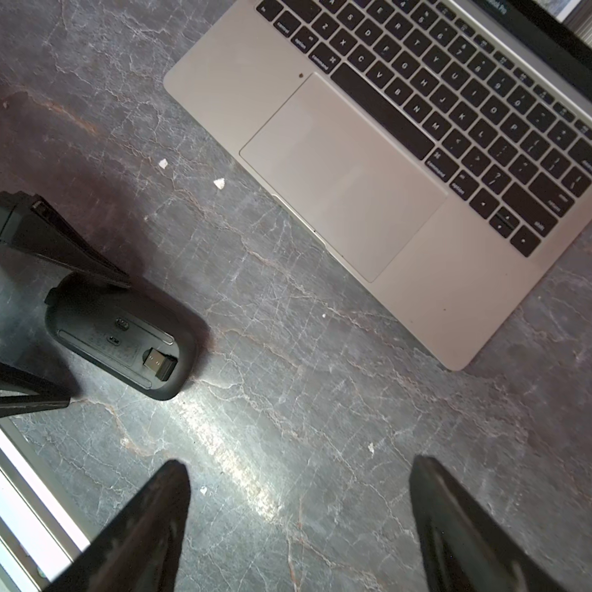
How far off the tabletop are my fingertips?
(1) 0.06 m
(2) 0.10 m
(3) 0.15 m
3

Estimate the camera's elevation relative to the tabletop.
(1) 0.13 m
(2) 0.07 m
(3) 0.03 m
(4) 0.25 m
4

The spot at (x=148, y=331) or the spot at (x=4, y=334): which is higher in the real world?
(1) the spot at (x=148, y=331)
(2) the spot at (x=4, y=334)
1

